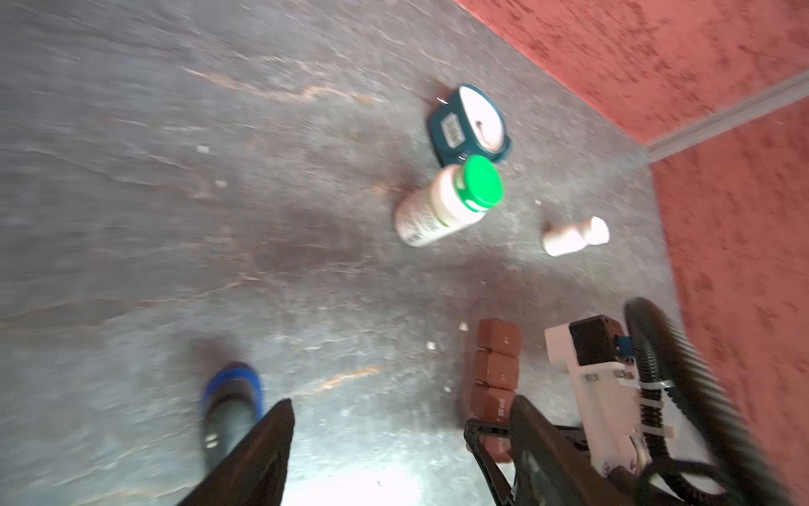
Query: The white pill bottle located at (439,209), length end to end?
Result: 0.111m
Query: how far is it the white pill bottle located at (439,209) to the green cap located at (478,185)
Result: 0.038m
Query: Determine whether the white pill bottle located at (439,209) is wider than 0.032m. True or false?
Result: True
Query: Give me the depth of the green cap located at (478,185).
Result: 0.220m
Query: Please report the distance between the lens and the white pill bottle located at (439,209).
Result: 0.242m
